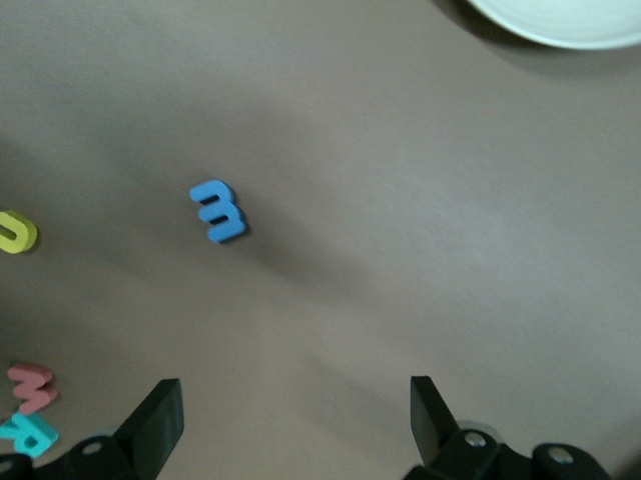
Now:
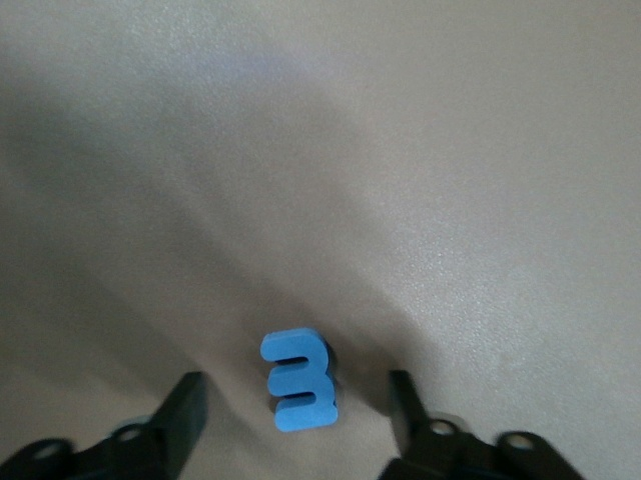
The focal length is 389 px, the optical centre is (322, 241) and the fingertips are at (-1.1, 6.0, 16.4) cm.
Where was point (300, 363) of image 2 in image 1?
[215, 201]
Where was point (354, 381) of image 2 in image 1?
[252, 208]
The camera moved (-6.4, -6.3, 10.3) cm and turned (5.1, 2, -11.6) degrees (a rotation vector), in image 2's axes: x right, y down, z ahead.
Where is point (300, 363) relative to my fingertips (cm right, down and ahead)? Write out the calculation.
Same point in image 1: (215, 201)
Lens distortion: small
With the camera's turn undone = (215, 201) rotated by (-5.1, -2, 11.6) degrees = (208, 213)
Parallax in y = 213 − 363 = -150 px
Pixels from centre = 213 − 241 = -28 px
Depth = (focal length × move down − pixels from centre × move ahead) / parallax = (389 × (-6.3) − (-28) × 10.3) / (-150) = (-2450.7 − (-288.4)) / (-150) = -2162.3 / (-150) = 14.4 cm
Right of the camera = (x − centre x) × depth / focal length = (300 − 322) × 14.4 / 389 = -0.8 cm
Down from the camera = (y − centre y) × depth / focal length = (363 − 241) × 14.4 / 389 = 4.5 cm
Offset = (right, down, depth) − fingertips = (-0.8, 4.5, 14.4) − (-1.1, 6.0, 16.4) = (0.3, -1.5, -2.0) cm
Between the fingers? maybe
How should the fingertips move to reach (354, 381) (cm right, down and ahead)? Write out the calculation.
Same point in image 1: (252, 208)
Lens distortion: small
With the camera's turn undone = (252, 208) rotated by (-5.1, -2, 11.6) degrees = (243, 228)
Parallax in y = 228 − 381 = -153 px
Pixels from centre = 228 − 241 = -13 px
Depth = (focal length × move down − pixels from centre × move ahead) / parallax = (389 × (-6.3) − (-13) × 10.3) / (-153) = (-2450.7 − (-133.9)) / (-153) = -2316.8 / (-153) = 15.1 cm
Right of the camera = (x − centre x) × depth / focal length = (354 − 322) × 15.1 / 389 = 1.2 cm
Down from the camera = (y − centre y) × depth / focal length = (381 − 241) × 15.1 / 389 = 5.4 cm
Offset = (right, down, depth) − fingertips = (1.2, 5.4, 15.1) − (-1.1, 6.0, 16.4) = (2.3, -0.6, -1.3) cm
Between the fingers? maybe
